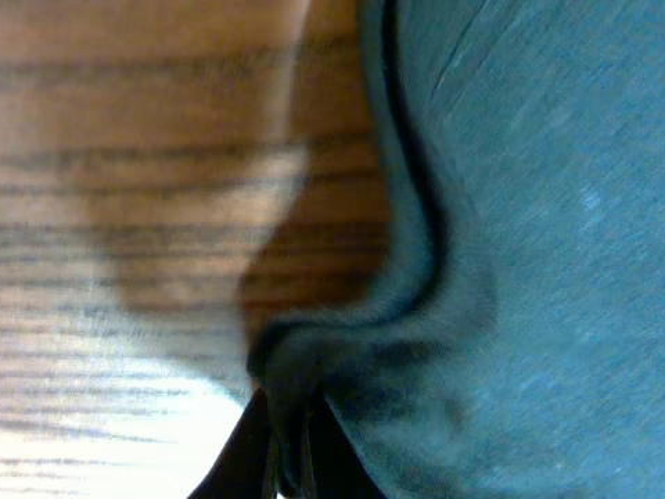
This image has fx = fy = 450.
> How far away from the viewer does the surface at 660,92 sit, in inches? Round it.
3in
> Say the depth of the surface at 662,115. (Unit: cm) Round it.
7cm
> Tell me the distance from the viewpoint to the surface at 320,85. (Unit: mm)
63mm
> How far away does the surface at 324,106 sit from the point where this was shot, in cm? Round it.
6cm
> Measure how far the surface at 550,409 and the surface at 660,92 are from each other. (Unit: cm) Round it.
6cm
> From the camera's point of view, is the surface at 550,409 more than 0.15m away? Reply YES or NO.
NO
